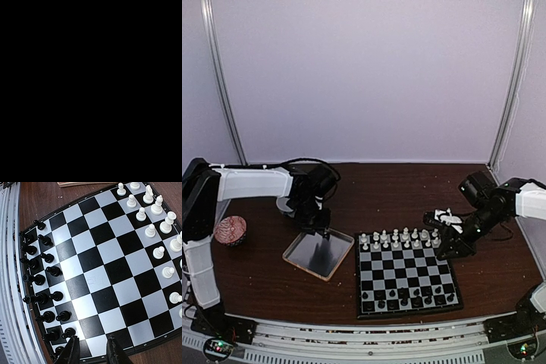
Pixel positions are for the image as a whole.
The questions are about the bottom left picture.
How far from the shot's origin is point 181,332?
14.0cm

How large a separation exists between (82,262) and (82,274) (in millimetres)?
19

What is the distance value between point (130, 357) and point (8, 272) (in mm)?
303

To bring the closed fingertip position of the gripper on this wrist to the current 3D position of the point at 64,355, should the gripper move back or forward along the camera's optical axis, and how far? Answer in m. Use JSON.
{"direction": "back", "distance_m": 0.029}

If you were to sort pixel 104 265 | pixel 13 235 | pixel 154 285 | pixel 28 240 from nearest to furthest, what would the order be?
1. pixel 154 285
2. pixel 104 265
3. pixel 28 240
4. pixel 13 235

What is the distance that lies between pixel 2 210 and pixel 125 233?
37.9cm

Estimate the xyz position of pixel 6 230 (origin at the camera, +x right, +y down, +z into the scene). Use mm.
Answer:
(-231, -115, 286)

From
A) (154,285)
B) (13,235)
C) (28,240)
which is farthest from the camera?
(13,235)

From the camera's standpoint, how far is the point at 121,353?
0.212ft

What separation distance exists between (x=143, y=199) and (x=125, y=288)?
0.149 meters

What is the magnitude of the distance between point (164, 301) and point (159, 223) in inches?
4.63

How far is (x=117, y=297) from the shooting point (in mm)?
172

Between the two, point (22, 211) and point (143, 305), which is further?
point (22, 211)

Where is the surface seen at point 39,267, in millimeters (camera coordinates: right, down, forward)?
(-89, -10, 212)

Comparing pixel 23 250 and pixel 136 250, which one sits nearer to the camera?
pixel 136 250

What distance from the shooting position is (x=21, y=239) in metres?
0.238

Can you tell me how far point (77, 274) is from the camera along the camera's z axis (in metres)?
0.192

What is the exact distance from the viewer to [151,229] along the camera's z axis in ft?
0.541

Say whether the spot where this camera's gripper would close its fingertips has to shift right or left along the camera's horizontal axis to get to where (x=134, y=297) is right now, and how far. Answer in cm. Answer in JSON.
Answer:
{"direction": "right", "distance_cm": 5.8}

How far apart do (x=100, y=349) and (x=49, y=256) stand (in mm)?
165

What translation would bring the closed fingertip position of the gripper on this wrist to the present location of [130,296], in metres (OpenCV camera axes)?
(0.052, -0.022, 0.075)

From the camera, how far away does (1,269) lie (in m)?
0.256

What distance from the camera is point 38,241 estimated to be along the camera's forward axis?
8.73 inches

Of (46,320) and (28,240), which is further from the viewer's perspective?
(28,240)

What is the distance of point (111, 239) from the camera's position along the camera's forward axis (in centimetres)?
18.5

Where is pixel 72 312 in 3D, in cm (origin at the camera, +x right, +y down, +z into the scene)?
(-2.7, 5.9, 18.5)

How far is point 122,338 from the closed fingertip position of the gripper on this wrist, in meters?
0.091
